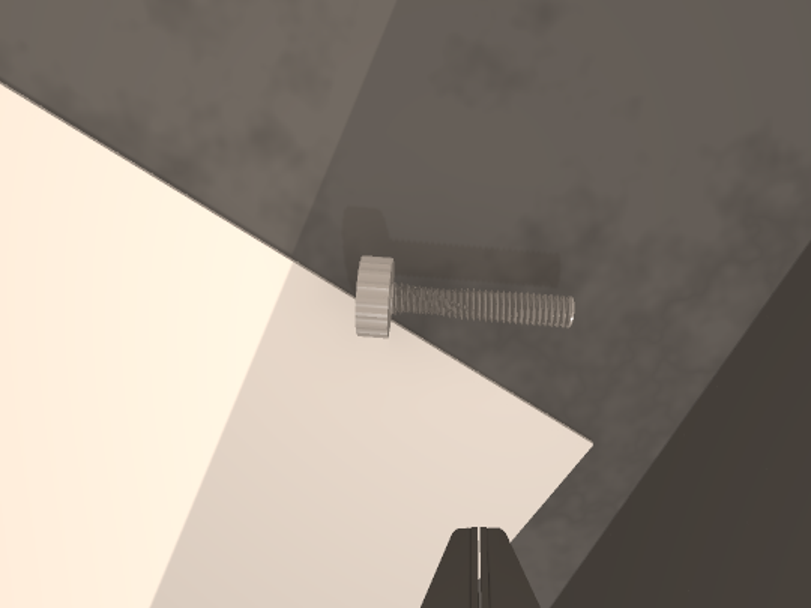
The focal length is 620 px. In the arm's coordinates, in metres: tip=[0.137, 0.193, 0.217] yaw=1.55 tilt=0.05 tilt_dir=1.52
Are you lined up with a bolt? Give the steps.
Bolt: at (446, 300)
Going straight down, the gripper lands at: (458, 303)
Offset right in the picture: about -0.004 m
Offset up in the picture: about 0.007 m
Picture right, in the arm's axes = (cos(yaw), sin(yaw)) = (cos(1.55), sin(1.55)) = (0.021, 1.000)
Picture up, in the arm's axes = (-sin(yaw), cos(yaw)) = (-1.000, 0.021)
Move = offset right * picture right + offset up * picture up = -0.004 * (0.021, 1.000) + 0.007 * (-1.000, 0.021) = (-0.007, -0.004) m
Goal = tip + move = (0.137, 0.193) + (-0.007, -0.004) = (0.130, 0.189) m
Length of the move = sqrt((-0.007)^2 + (-0.004)^2) = 0.008 m
Lined up (within 0.02 m)? 0.008 < 0.02, so yes
